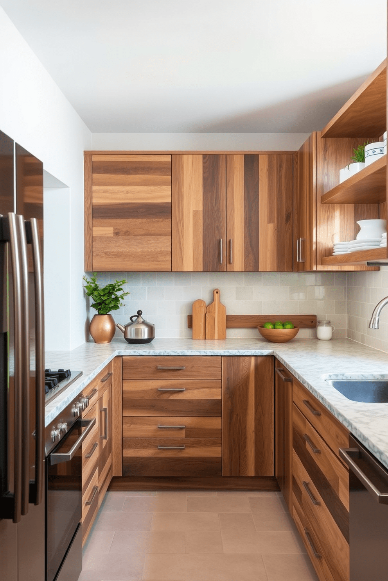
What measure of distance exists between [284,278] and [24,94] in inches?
89.6

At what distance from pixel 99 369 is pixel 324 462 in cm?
122

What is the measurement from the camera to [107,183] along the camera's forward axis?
3266mm

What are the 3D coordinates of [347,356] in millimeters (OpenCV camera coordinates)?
(910, 393, 2666)

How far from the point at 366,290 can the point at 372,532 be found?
210 centimetres

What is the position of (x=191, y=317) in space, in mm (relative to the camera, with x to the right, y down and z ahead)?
(-17, 213, 3580)

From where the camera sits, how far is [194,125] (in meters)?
3.34

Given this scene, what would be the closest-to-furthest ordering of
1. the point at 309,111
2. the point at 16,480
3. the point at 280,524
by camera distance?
the point at 16,480
the point at 280,524
the point at 309,111

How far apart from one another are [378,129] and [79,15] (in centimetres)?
181

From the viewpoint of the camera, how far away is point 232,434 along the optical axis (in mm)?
2941

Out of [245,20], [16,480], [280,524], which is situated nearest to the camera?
[16,480]

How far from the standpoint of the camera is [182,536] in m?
2.40

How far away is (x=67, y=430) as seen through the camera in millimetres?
1825

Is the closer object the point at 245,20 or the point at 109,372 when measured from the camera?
the point at 245,20

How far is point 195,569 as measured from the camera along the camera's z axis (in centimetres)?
213

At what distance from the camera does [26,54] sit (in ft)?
7.09

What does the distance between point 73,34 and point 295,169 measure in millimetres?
1773

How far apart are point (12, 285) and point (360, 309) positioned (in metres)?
2.76

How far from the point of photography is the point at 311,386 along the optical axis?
6.26 ft

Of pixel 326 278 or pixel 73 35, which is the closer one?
pixel 73 35

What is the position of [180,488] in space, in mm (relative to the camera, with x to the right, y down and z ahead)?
(-89, 1306, 2957)

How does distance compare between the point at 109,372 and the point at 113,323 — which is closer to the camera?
the point at 109,372

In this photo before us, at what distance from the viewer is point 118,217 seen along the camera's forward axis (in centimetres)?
327
